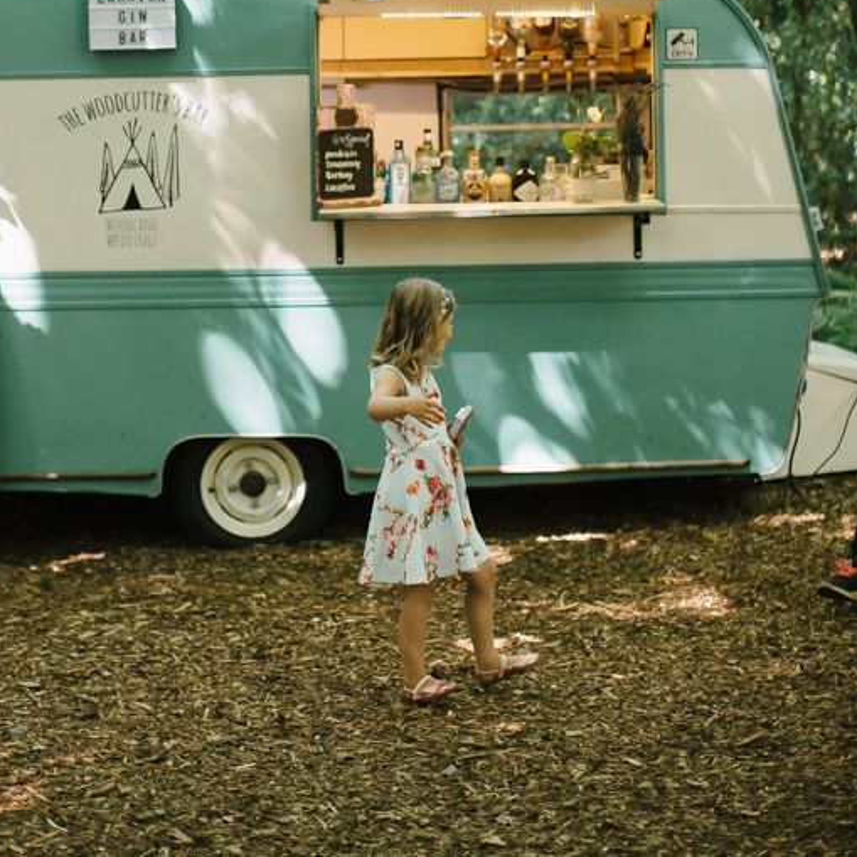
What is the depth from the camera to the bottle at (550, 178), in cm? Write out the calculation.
Edges: (550, 155), (551, 202)
Physical span parallel to the image plane ~ 21.0 cm
Span in pixels = sqrt((551 - 550)**2 + (202 - 155)**2) = 47 px
Focal length ~ 1620 px
Distance from the camera = focal length * physical span / span in pixels = 1620 * 21.0 / 47 = 723.8 cm
